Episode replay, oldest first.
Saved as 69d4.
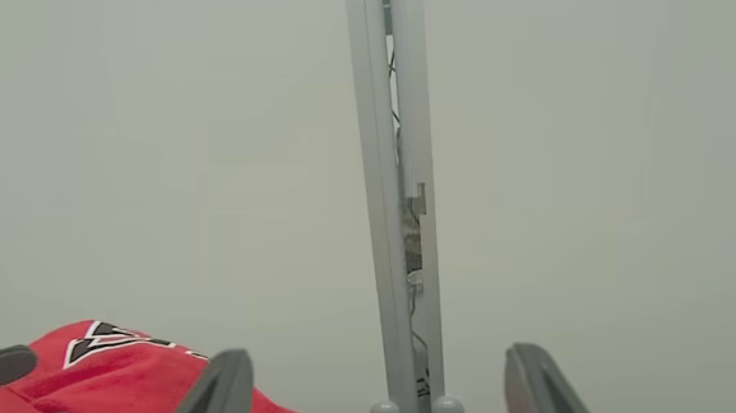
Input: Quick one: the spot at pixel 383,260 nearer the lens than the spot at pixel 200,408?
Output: No.
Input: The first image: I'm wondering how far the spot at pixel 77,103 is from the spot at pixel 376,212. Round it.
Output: Around 35 cm.
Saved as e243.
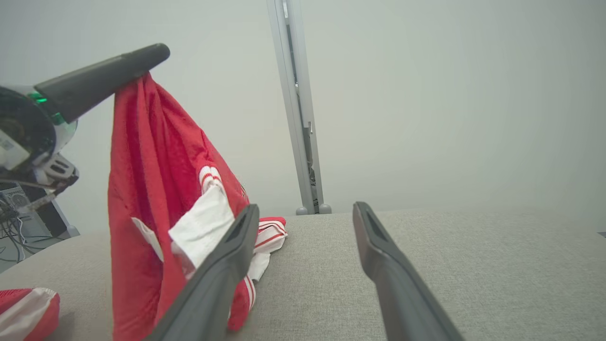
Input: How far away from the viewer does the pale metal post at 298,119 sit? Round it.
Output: Around 65 cm.
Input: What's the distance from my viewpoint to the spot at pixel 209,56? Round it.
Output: Around 61 cm.
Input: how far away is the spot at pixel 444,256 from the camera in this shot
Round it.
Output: Around 29 cm.
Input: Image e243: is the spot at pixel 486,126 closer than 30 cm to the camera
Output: No.
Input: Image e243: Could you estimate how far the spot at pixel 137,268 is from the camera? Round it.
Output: Around 15 cm.
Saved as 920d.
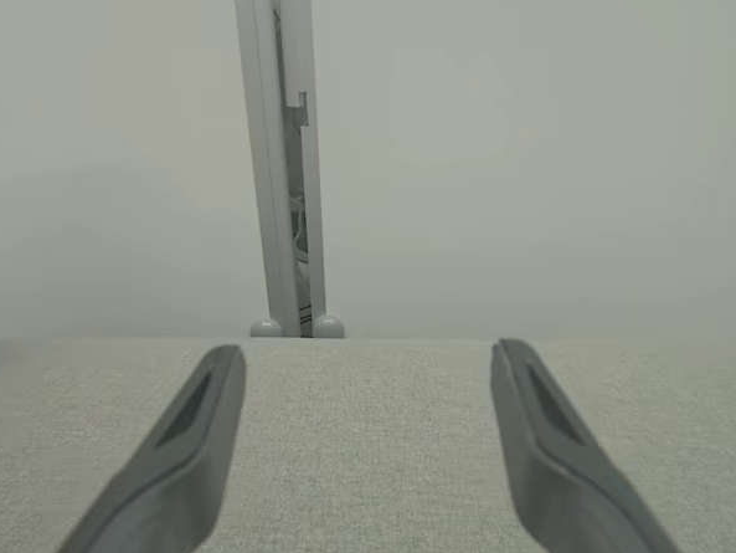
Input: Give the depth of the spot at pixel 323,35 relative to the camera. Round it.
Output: Around 63 cm.
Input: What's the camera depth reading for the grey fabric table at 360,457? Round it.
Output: Around 30 cm.
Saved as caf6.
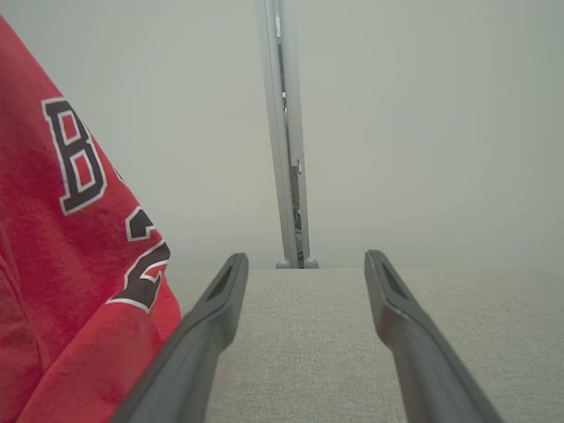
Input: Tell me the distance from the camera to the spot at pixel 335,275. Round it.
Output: Around 45 cm.
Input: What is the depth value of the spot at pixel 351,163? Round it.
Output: Around 68 cm.
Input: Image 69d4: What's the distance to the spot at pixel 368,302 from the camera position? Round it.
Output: Around 72 cm.
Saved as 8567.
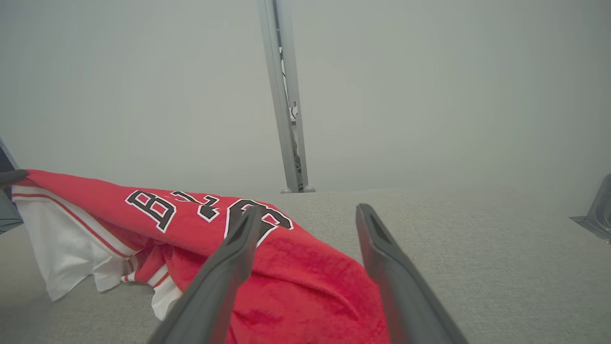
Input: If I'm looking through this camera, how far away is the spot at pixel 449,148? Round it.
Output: Around 67 cm.
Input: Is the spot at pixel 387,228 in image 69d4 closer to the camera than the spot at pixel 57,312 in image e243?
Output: No.
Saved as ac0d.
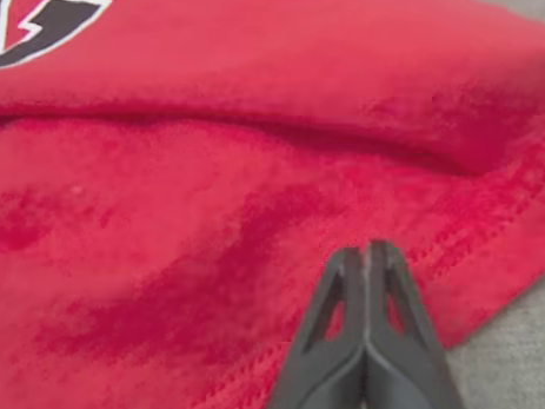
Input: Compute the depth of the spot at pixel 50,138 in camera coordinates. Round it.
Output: Around 16 cm.
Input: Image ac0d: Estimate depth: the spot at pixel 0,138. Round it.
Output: Around 17 cm.
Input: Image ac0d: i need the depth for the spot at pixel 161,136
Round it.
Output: Around 15 cm.
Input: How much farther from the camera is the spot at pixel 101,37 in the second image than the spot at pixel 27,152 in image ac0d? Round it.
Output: 45 cm.
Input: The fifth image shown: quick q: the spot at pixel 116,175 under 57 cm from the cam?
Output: No.
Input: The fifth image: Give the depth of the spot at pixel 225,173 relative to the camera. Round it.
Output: Around 75 cm.
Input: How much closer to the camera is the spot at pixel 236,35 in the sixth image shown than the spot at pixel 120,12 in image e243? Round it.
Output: 43 cm.
